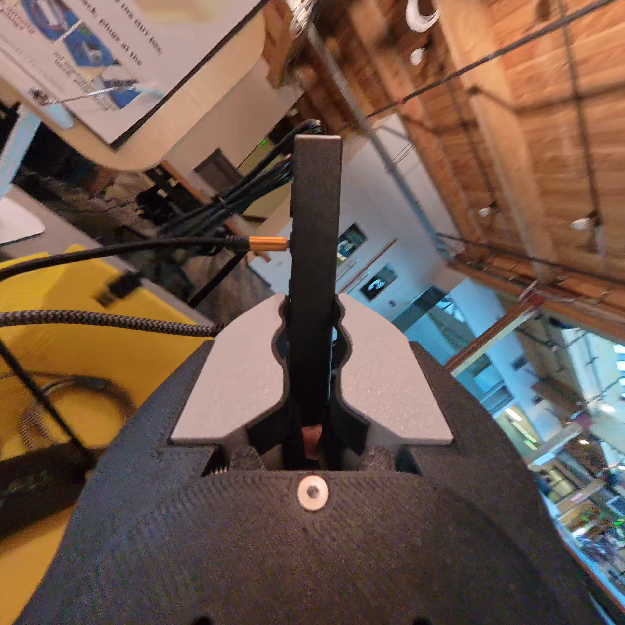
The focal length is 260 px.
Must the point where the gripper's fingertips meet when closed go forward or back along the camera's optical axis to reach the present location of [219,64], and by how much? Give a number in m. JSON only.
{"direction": "forward", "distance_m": 0.120}

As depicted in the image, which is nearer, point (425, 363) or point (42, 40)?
point (425, 363)

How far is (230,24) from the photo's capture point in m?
0.259

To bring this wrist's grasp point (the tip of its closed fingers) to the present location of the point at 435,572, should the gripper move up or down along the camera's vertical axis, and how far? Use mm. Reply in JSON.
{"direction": "down", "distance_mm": 49}

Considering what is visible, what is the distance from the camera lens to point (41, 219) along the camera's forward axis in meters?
0.360

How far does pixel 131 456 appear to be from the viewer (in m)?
0.059

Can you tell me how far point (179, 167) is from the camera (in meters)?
1.469

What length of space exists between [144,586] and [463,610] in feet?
0.153

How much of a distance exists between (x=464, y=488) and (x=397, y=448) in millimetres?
15

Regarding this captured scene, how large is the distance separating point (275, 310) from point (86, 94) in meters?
0.288

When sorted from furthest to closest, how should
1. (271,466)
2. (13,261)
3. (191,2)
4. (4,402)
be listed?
1. (191,2)
2. (4,402)
3. (13,261)
4. (271,466)

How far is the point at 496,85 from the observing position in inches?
98.91

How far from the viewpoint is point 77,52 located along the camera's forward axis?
0.729ft

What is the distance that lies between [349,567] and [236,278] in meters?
3.749

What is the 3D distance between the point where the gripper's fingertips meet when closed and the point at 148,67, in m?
0.284

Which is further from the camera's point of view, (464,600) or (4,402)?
(4,402)

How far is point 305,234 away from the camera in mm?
115

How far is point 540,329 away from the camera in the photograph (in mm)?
4867

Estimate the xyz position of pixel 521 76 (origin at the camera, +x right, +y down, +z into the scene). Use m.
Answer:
(1.916, -2.157, 2.399)

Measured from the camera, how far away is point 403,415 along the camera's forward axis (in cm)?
6.9

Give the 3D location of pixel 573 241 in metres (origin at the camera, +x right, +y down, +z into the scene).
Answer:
(3.272, -0.895, 3.285)

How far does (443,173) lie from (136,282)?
491.9cm

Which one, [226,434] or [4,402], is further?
[4,402]

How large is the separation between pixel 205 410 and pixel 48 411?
0.219 m

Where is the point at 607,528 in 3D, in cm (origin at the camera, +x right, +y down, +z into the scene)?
(502.0, 367.8, 446.5)

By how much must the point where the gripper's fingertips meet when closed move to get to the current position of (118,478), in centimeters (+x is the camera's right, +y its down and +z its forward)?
(-4.1, 4.3, -8.9)

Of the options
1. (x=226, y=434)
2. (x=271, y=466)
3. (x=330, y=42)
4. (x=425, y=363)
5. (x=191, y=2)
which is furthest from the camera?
(x=330, y=42)
